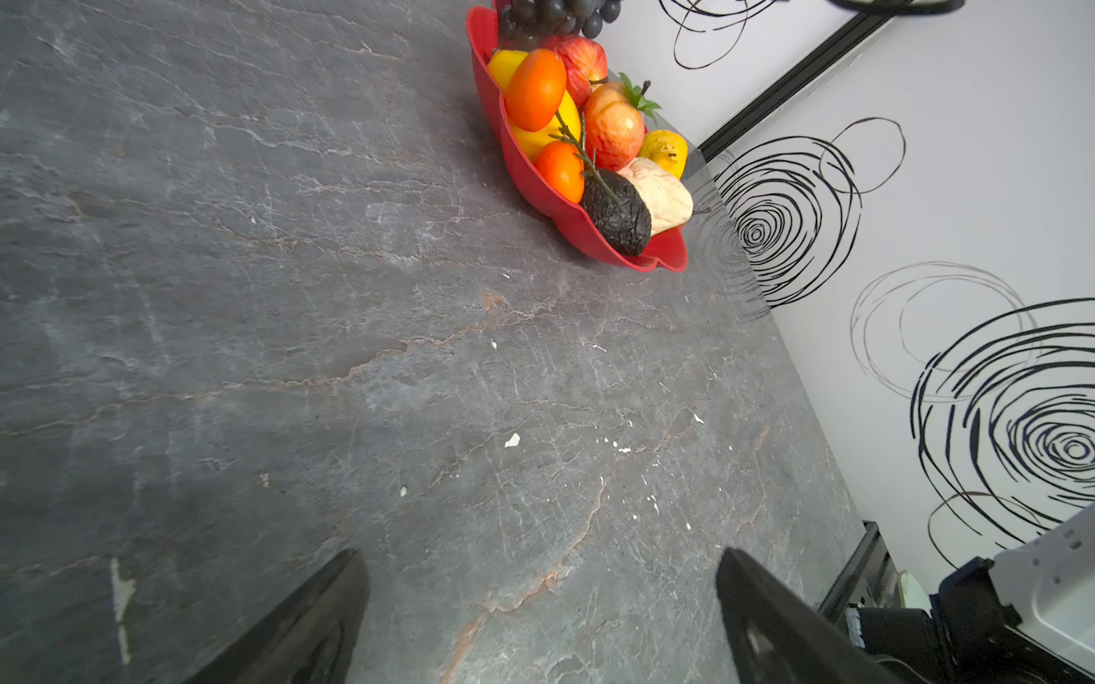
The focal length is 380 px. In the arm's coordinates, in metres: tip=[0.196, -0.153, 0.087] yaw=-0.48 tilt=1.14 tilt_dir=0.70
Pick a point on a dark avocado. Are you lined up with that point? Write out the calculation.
Dark avocado: pixel (621, 224)
Where the gripper would land if lowered vertically: (400, 577)
Offset right in the picture ≈ 0.114 m
Offset up in the picture ≈ 0.221 m
Picture right, in the arm's axes = (cos(yaw), sin(yaw)) = (cos(-0.48), sin(-0.48)) = (0.887, -0.462)
Picture up, in the arm's axes = (-sin(yaw), cos(yaw)) = (0.462, 0.887)
Move = offset right × picture right + offset up × picture up = 0.114 × (0.887, -0.462) + 0.221 × (0.462, 0.887) = (0.203, 0.143) m
New position = tip + move = (0.196, -0.153) + (0.203, 0.143) = (0.399, -0.010) m
Length of the move = √(0.203² + 0.143²) = 0.248 m
Lined up (within 0.02 m)? 0.248 ≥ 0.02, so no
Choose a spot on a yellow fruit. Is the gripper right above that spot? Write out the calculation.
Yellow fruit: pixel (663, 146)
Where the gripper would land if lowered vertically: (400, 577)
Offset right in the picture ≈ 0.158 m
Offset up in the picture ≈ 0.325 m
Picture right, in the arm's axes = (cos(yaw), sin(yaw)) = (cos(-0.48), sin(-0.48)) = (0.887, -0.462)
Picture up, in the arm's axes = (-sin(yaw), cos(yaw)) = (0.462, 0.887)
Move = offset right × picture right + offset up × picture up = 0.158 × (0.887, -0.462) + 0.325 × (0.462, 0.887) = (0.290, 0.215) m
New position = tip + move = (0.196, -0.153) + (0.290, 0.215) = (0.486, 0.062) m
Length of the move = √(0.290² + 0.215²) = 0.361 m
Lined up (within 0.02 m)? 0.361 ≥ 0.02, so no
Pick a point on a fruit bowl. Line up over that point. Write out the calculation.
Fruit bowl: pixel (670, 240)
Where the gripper would land if lowered vertically: (400, 577)
Offset right in the picture ≈ 0.197 m
Offset up in the picture ≈ 0.262 m
Picture right, in the arm's axes = (cos(yaw), sin(yaw)) = (cos(-0.48), sin(-0.48)) = (0.887, -0.462)
Picture up, in the arm's axes = (-sin(yaw), cos(yaw)) = (0.462, 0.887)
Move = offset right × picture right + offset up × picture up = 0.197 × (0.887, -0.462) + 0.262 × (0.462, 0.887) = (0.296, 0.141) m
New position = tip + move = (0.196, -0.153) + (0.296, 0.141) = (0.492, -0.012) m
Length of the move = √(0.296² + 0.141²) = 0.328 m
Lined up before the move (within 0.02 m)? 0.328 ≥ 0.02, so no
